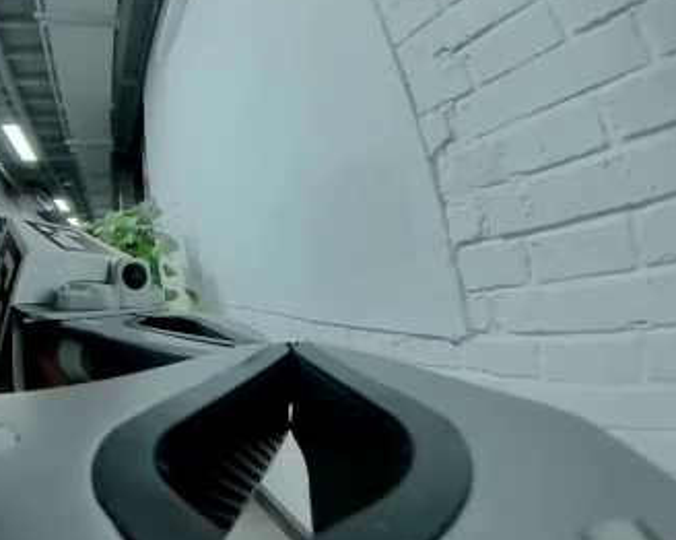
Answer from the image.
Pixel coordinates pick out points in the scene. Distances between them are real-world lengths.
<question>Find the distance between pixel (x=124, y=196) and pixel (x=429, y=326).</question>
<answer>4.19 metres or so.</answer>
<question>Tell me the distance between pixel (x=213, y=60) and pixel (x=137, y=149).</question>
<answer>My estimate is 2.85 metres.</answer>
<question>Can you tell how far pixel (x=124, y=196) is from the camera?</question>
<answer>I'd estimate 3.39 metres.</answer>
